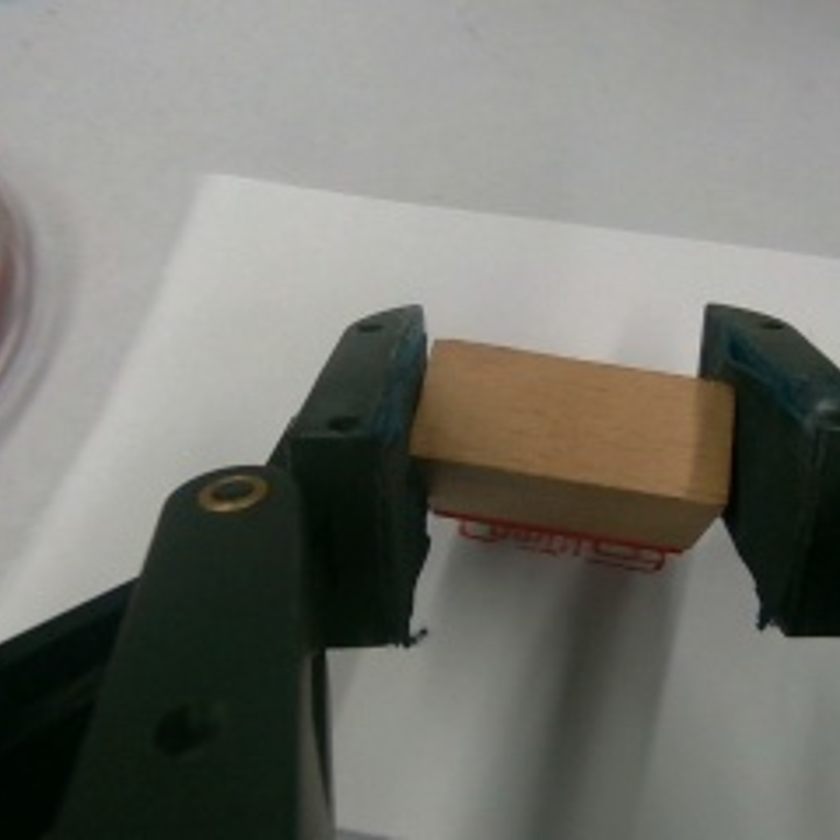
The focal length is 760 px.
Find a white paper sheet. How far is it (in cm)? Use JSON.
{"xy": [593, 712], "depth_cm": 10.8}
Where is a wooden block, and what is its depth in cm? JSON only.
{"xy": [565, 446], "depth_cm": 8.8}
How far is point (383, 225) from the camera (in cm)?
13.8
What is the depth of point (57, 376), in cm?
12.8
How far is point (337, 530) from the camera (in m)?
0.076
